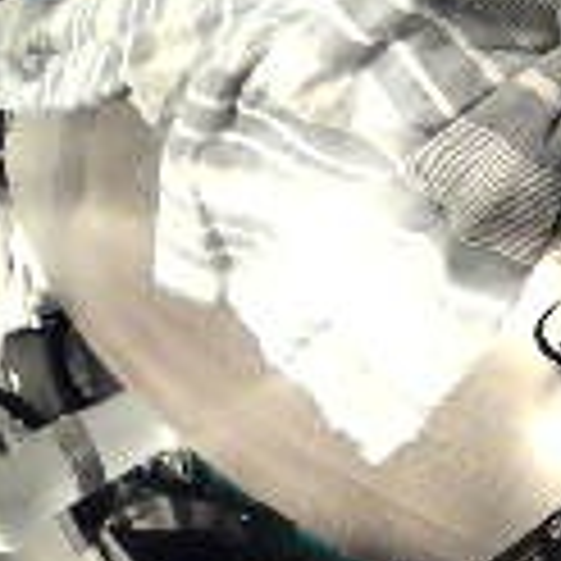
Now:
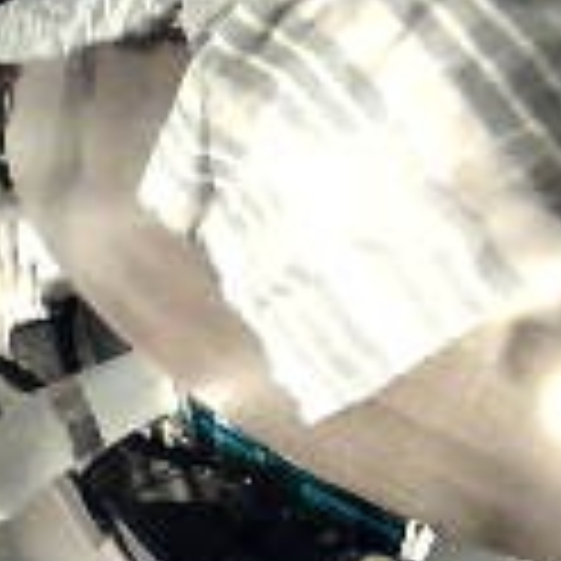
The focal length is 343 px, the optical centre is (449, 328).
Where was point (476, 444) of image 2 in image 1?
[456, 537]
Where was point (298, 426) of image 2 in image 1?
[301, 503]
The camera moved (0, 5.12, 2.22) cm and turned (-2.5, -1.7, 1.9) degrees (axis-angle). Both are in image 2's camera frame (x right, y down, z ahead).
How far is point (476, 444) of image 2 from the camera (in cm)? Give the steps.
In image 1: (456, 537)
Lens distortion: too large to triangulate
Depth ≈ 14.6 cm
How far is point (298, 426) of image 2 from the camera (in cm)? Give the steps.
In image 1: (301, 503)
Lens distortion: too large to triangulate
Depth ≈ 18.2 cm
